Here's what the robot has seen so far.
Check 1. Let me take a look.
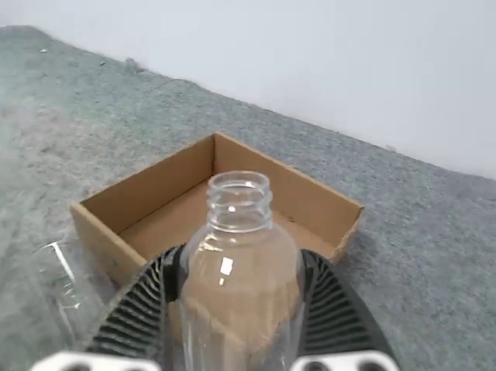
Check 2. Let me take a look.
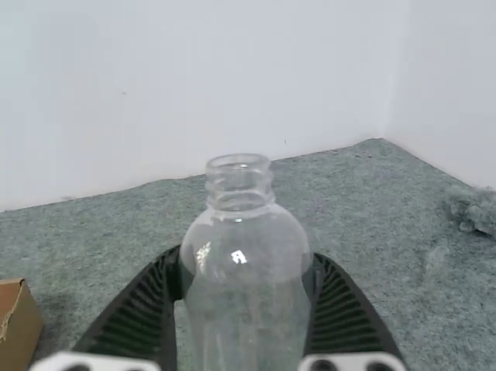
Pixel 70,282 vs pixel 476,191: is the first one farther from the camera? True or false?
false
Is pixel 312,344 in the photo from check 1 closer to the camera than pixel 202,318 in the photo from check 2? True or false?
true
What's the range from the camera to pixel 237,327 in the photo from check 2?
approximately 4.5 inches
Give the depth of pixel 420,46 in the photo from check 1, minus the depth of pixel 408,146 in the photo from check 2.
-9.7 inches
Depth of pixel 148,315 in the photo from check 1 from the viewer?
approximately 3.7 inches
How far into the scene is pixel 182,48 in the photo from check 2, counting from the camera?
approximately 17.8 inches
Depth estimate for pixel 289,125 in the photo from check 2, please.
approximately 22.7 inches
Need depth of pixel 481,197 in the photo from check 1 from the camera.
approximately 16.1 inches
